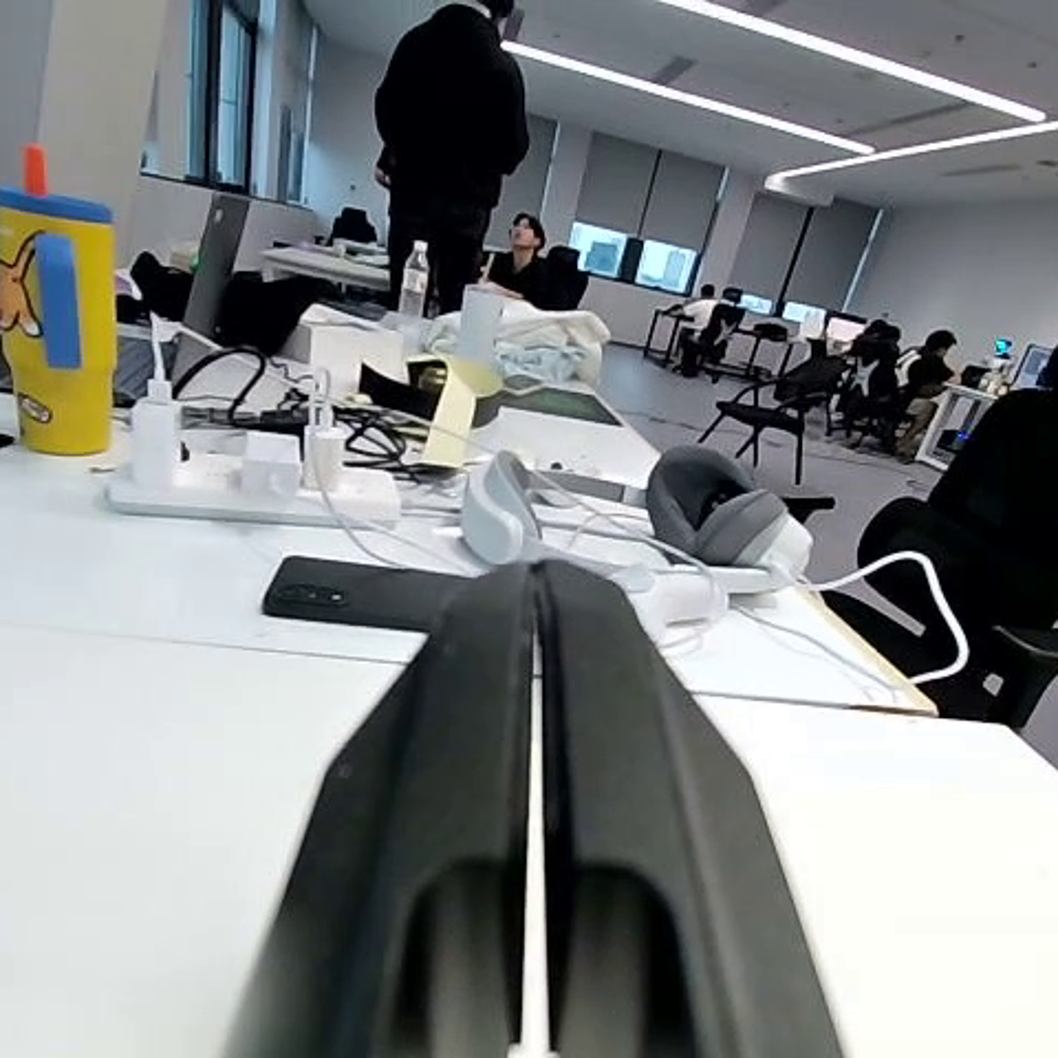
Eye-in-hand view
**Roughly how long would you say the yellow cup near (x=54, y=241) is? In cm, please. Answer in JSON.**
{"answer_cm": 20.9}

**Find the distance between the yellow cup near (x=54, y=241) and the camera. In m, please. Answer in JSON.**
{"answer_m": 0.517}

